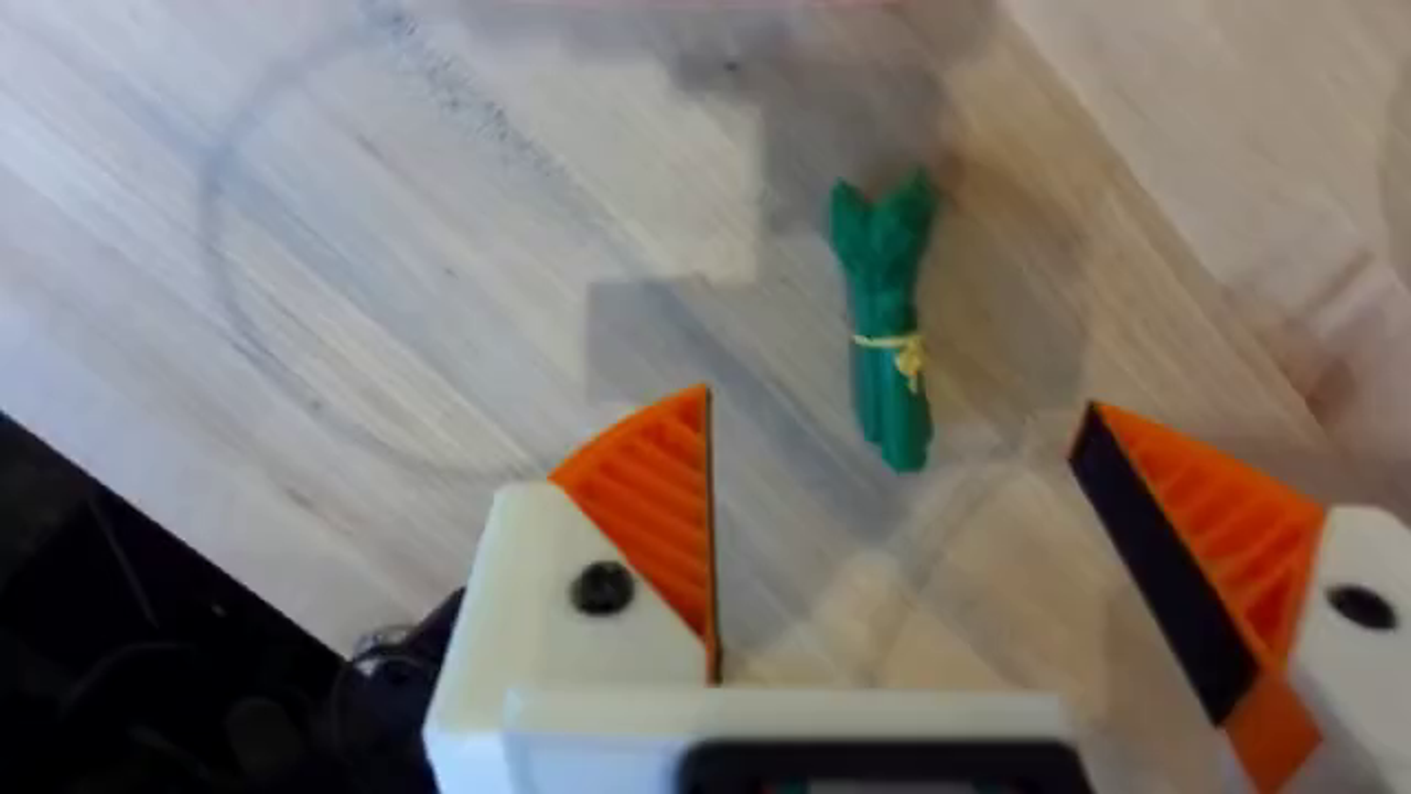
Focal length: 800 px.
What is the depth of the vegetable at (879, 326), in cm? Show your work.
Actual span ≈ 9.0 cm
Edge pixels: (877, 448), (882, 194)
Span in pixels = √((882 − 877)² + (448 − 194)²) = 254 px
Distance = focal length × actual span / span in pixels = 800 × 9.0 / 254 = 28.3 cm
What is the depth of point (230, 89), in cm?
27.0
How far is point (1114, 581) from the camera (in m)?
0.333
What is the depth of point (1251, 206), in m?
0.280
